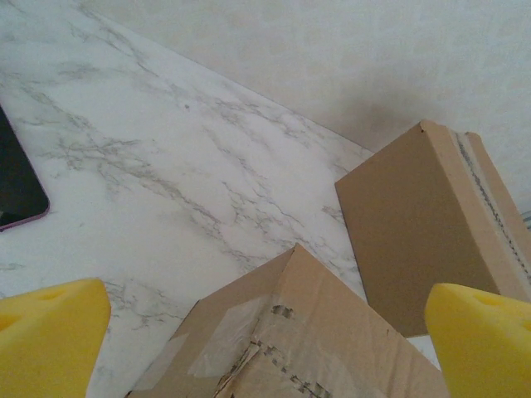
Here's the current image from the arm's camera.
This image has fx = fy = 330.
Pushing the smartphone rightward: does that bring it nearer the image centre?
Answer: yes
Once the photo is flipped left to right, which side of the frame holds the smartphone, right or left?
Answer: right
